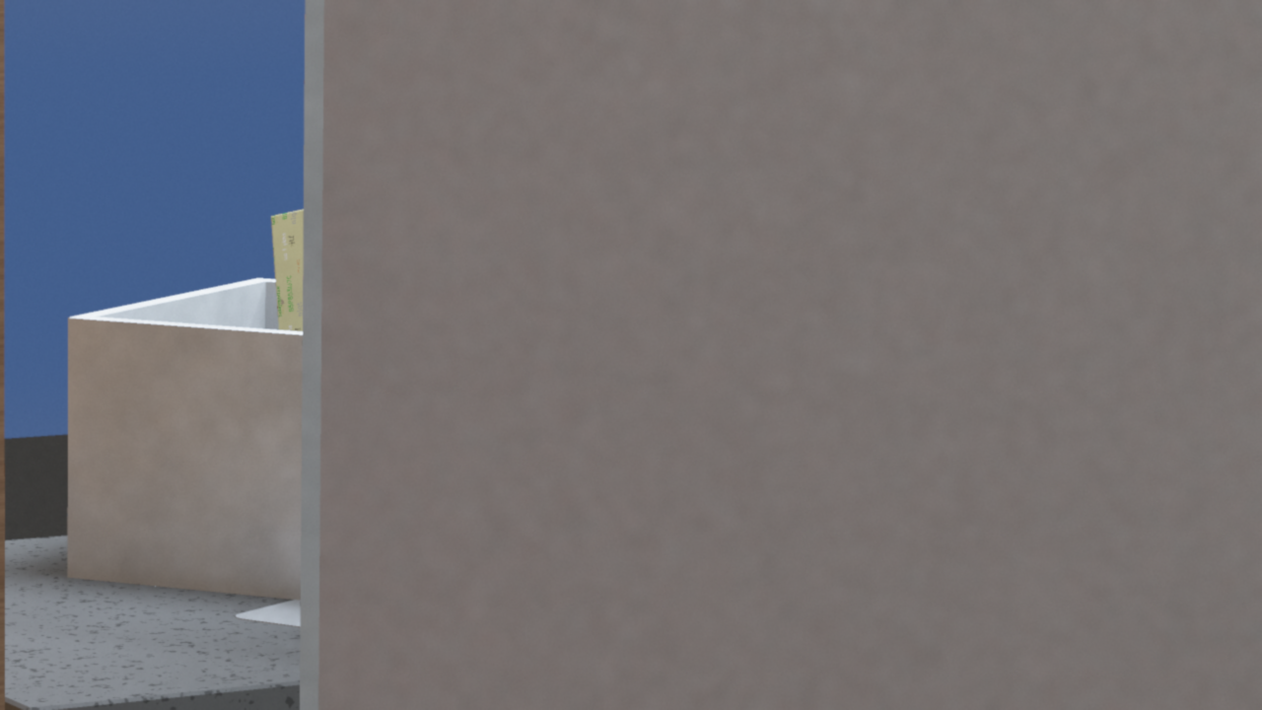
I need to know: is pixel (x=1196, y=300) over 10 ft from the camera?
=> No
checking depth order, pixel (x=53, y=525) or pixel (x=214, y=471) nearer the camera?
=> pixel (x=214, y=471)
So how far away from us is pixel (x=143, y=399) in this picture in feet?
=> 10.0
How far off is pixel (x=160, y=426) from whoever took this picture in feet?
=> 10.0
